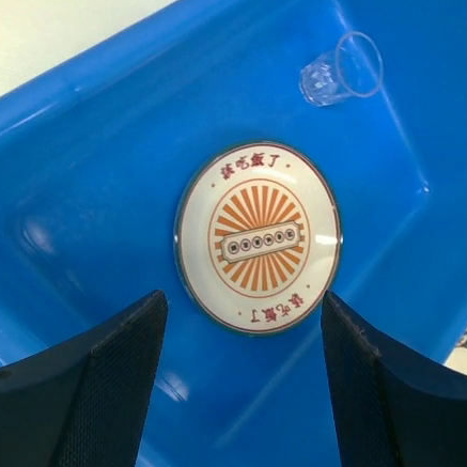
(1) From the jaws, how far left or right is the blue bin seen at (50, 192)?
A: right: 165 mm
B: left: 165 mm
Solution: B
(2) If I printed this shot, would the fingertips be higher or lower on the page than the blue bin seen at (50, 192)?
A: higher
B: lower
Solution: B
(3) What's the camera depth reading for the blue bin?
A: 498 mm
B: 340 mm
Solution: B
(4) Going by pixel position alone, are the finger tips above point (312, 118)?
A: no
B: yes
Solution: A
